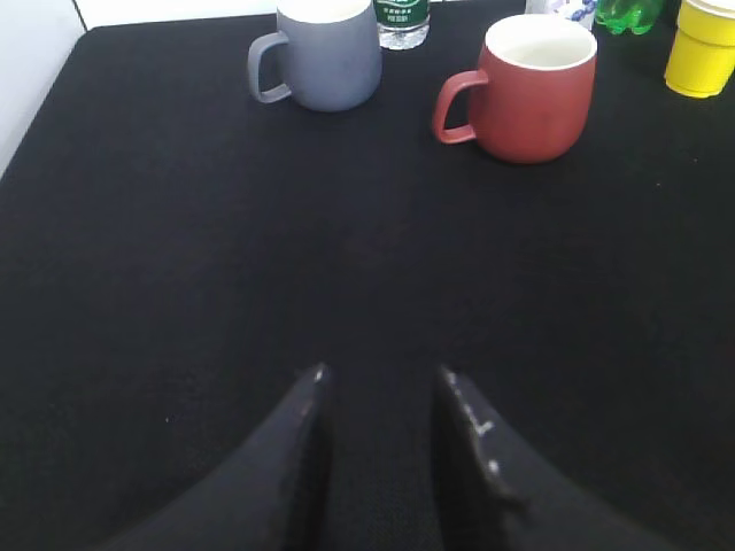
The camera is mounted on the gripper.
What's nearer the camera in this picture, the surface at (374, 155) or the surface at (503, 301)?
surface at (503, 301)
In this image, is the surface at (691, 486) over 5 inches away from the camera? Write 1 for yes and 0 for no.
1
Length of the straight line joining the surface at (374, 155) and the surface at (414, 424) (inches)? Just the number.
8.9
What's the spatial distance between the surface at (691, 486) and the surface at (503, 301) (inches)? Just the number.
5.2
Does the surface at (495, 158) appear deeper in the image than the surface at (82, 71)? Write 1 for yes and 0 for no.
0
